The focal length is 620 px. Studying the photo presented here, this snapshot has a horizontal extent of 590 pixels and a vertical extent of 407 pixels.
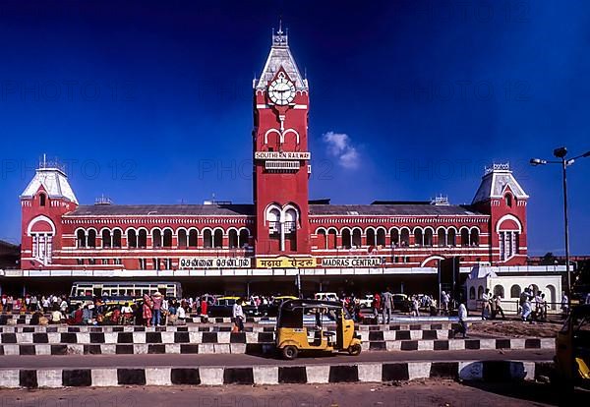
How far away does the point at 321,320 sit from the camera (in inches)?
622

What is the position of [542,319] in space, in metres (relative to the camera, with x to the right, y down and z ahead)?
(11.20, 5.23, 27.95)

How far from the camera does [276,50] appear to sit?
54.5 meters

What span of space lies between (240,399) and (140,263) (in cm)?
4273

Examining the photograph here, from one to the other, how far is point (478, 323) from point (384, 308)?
14.0 feet

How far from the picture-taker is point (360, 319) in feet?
86.4

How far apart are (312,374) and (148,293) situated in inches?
1235

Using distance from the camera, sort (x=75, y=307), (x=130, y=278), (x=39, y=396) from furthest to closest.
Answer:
1. (x=130, y=278)
2. (x=75, y=307)
3. (x=39, y=396)

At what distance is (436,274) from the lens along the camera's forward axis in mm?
48156

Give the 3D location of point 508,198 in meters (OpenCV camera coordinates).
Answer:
(18.88, -0.48, 54.50)

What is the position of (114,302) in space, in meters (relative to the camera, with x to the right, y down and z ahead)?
(-10.10, 5.53, 34.56)

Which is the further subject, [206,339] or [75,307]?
[75,307]

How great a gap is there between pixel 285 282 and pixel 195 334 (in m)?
30.6

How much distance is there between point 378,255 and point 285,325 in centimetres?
3830

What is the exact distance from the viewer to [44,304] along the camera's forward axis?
40.9 meters

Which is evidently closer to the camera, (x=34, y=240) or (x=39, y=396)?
(x=39, y=396)

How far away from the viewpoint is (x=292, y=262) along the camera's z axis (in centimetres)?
5025

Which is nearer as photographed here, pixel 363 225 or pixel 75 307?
pixel 75 307

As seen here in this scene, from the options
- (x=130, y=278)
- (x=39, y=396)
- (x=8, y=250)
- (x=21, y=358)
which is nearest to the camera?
(x=39, y=396)

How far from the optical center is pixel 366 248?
5284 centimetres

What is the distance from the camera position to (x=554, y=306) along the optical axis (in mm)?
33750

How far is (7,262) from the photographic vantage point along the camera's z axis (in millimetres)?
63625

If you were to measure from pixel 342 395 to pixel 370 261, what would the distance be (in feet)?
136
